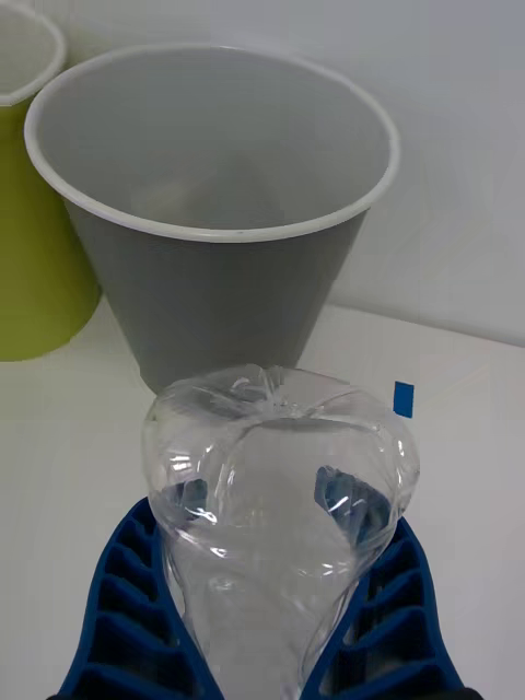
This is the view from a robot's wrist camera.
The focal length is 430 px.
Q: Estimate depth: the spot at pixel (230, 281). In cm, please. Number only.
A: 22.3
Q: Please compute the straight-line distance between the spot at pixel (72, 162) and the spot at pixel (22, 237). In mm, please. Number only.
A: 72
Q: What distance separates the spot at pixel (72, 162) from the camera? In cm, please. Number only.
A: 27.3
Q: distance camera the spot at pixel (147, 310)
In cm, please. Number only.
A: 25.9
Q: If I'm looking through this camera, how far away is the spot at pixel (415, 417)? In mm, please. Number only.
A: 412
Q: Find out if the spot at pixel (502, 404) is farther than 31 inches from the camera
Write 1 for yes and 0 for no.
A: 0
